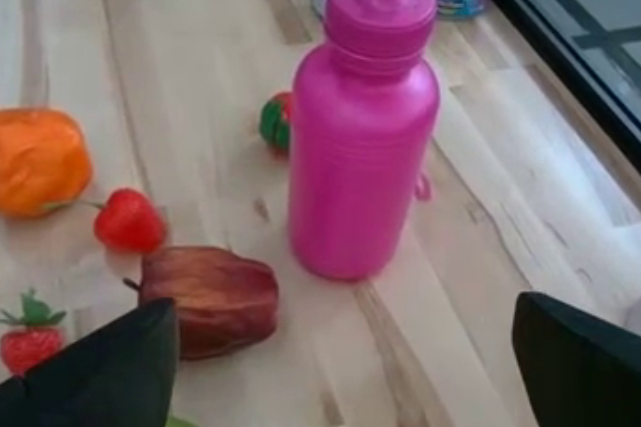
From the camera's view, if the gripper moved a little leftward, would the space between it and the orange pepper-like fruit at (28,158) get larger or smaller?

smaller

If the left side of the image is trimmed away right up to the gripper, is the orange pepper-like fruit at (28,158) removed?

yes

